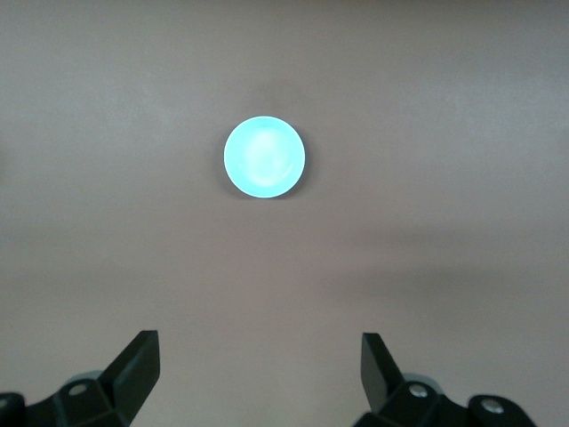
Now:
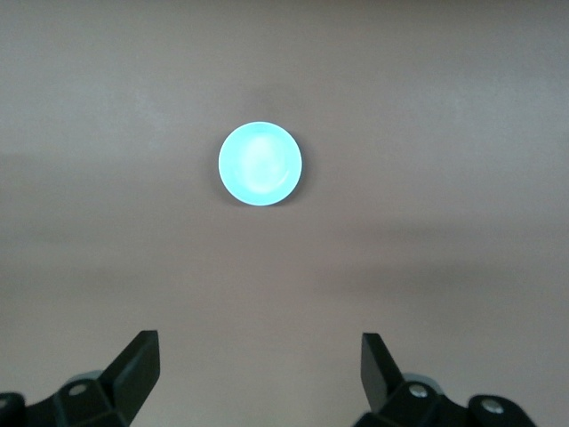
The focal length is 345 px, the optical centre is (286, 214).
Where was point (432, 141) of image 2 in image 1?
[432, 137]
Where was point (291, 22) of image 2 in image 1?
[295, 20]
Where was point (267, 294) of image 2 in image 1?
[269, 285]
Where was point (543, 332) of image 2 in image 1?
[540, 325]
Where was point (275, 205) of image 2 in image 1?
[278, 197]
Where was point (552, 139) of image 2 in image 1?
[550, 136]
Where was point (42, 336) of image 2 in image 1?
[49, 325]
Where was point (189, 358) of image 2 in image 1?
[193, 348]
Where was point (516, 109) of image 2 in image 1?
[514, 107]
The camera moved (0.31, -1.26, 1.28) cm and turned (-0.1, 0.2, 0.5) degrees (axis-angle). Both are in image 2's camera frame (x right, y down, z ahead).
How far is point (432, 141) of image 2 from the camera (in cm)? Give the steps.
Match in image 1: (432, 137)
Lens distortion: small
With the camera's turn undone = (432, 137) rotated by (0.1, -0.2, -0.5) degrees = (430, 135)
Shift in y = 135 - 141 = -6 px, too small to triangulate
Estimated depth ≈ 53.2 cm
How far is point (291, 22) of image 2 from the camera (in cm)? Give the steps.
Match in image 1: (295, 20)
Lens distortion: small
With the camera's turn undone = (295, 20) rotated by (0.1, -0.2, -0.5) degrees = (292, 19)
Shift in y = 19 - 22 = -3 px, too small to triangulate
Estimated depth ≈ 50.2 cm
